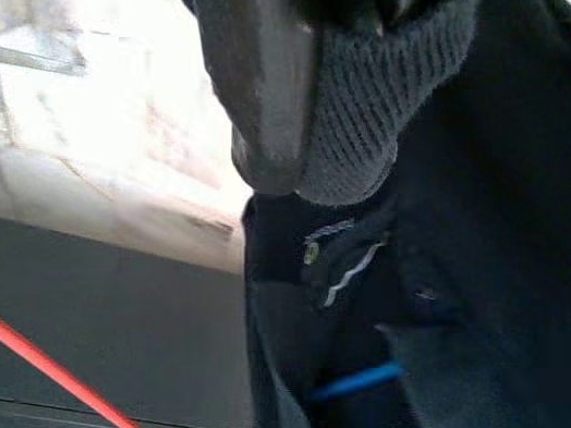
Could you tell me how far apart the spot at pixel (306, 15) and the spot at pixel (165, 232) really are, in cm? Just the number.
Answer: 116.7
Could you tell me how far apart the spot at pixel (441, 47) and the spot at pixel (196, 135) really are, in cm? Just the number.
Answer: 92.3
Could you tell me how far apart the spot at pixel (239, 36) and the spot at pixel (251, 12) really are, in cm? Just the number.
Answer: 0.5
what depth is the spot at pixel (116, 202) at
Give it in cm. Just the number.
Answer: 111.0
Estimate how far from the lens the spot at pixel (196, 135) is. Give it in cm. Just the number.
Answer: 94.7
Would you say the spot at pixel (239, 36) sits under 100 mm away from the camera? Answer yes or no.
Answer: yes
